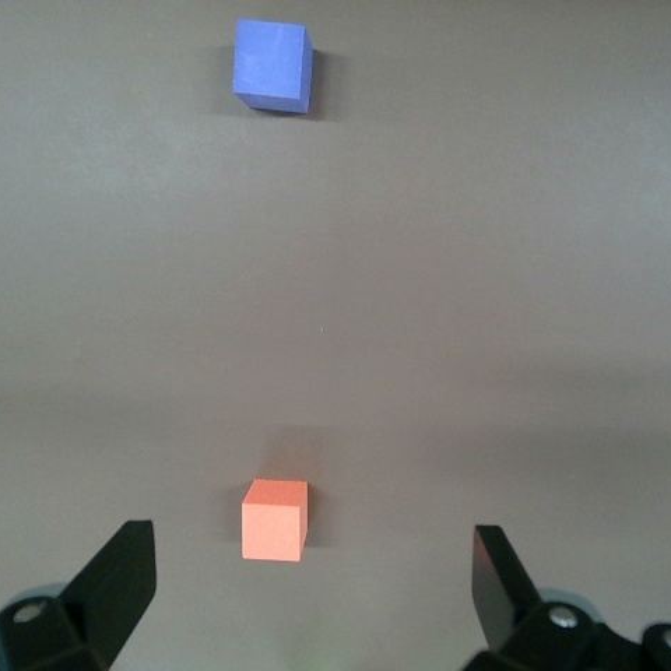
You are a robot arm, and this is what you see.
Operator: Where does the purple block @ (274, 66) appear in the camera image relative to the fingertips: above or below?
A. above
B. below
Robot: A
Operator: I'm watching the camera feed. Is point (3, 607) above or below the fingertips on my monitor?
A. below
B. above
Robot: A
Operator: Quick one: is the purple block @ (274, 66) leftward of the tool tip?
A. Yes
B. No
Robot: A
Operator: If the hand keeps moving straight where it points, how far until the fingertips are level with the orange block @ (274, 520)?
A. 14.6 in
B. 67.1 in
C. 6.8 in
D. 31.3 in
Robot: A
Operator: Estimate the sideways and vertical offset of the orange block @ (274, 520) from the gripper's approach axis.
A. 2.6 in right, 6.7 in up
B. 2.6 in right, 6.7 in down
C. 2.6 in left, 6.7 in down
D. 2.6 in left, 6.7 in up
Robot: C
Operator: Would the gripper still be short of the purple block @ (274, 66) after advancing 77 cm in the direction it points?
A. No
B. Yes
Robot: A
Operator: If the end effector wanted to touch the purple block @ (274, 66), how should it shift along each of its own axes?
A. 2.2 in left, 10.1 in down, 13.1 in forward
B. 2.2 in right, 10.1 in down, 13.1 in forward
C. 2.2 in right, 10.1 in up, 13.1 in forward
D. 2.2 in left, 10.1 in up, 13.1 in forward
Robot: D
